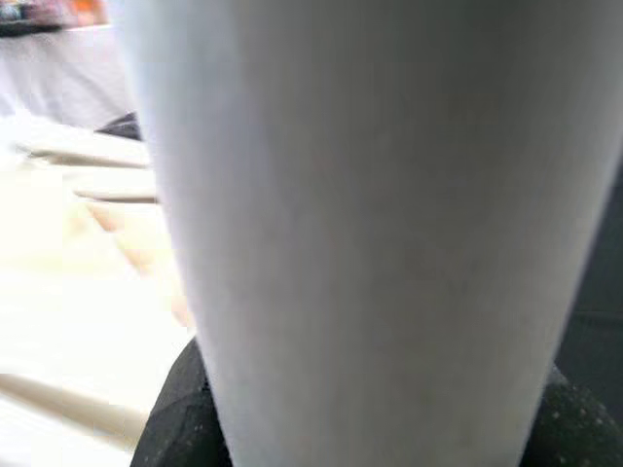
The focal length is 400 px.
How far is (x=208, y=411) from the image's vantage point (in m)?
0.063

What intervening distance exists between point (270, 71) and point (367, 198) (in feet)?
0.051

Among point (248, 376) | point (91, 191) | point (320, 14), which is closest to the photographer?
point (320, 14)

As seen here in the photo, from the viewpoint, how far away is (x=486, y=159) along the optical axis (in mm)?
39

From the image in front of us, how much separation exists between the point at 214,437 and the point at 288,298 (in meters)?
0.030

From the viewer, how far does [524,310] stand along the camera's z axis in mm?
50

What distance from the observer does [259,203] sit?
4.4 cm

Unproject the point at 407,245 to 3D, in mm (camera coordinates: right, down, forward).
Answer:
(10, 2, 42)

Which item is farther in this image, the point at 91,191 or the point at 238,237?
the point at 91,191

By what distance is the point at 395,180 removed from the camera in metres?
0.039

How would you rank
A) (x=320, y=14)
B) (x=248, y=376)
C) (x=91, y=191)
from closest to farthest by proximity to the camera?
1. (x=320, y=14)
2. (x=248, y=376)
3. (x=91, y=191)

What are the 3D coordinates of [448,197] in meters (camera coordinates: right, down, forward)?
(0.014, -0.003, 0.040)

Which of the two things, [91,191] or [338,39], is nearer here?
[338,39]

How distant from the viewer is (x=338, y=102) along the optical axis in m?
0.037

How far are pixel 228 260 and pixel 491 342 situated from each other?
3.5 cm

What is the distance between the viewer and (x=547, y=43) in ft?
0.115

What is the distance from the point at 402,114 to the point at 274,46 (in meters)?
0.013

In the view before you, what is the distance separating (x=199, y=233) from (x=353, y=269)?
0.071ft

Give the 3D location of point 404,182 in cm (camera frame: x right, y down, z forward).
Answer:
(0.9, -0.5, 3.9)

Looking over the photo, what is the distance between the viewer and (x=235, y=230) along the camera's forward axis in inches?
1.89

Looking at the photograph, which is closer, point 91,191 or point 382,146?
point 382,146

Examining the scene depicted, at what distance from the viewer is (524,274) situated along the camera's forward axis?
0.047 meters
